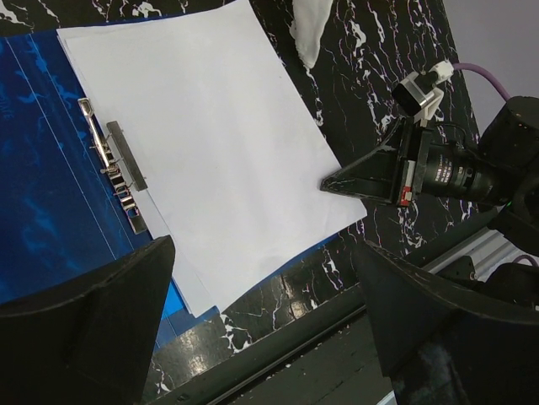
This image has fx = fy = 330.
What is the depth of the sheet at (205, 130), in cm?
36.1
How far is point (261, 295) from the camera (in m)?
0.381
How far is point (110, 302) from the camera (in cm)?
8.8
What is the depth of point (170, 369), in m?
0.325
